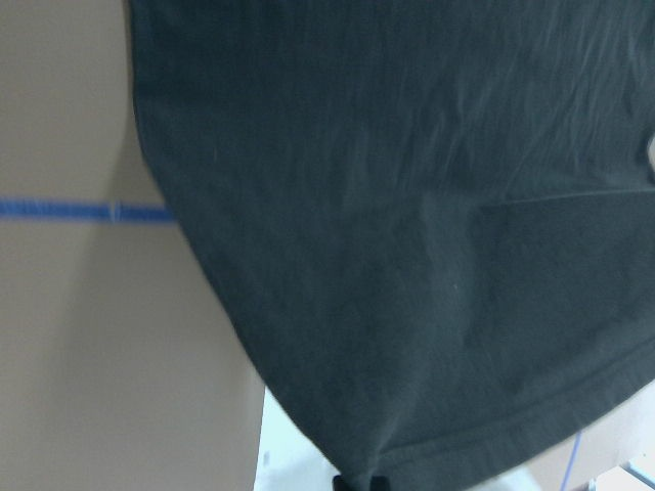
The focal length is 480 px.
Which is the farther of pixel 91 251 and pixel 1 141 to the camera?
pixel 91 251

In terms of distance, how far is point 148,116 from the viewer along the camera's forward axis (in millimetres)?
264

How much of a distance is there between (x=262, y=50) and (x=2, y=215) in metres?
0.16

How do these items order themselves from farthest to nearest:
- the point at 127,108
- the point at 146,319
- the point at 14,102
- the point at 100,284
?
the point at 146,319
the point at 100,284
the point at 127,108
the point at 14,102

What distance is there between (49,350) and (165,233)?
0.307 feet

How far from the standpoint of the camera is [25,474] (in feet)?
0.95

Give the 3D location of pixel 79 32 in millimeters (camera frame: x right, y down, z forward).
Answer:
(-123, -107, 234)

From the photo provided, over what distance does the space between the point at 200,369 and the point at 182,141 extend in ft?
0.51

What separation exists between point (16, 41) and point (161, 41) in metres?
0.07

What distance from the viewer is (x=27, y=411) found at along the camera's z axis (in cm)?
27.9

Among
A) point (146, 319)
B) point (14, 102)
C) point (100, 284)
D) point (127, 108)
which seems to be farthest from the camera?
point (146, 319)

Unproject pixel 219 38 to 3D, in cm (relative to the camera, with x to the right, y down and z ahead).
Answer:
(-6.0, -11.6, 26.4)

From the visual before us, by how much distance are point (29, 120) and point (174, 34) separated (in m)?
0.09

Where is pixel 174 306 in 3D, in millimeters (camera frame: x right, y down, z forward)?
(-97, 37, 302)

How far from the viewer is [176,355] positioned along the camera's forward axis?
1.034 ft

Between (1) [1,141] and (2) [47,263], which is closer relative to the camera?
(1) [1,141]

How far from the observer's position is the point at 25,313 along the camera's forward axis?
10.30 inches

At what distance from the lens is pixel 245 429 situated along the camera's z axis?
0.36 metres

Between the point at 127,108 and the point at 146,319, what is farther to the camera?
the point at 146,319

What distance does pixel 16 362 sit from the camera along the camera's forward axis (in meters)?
0.27

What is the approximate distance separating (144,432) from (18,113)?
21.2 centimetres

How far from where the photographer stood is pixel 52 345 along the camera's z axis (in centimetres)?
27.4

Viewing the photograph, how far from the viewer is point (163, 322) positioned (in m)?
0.30
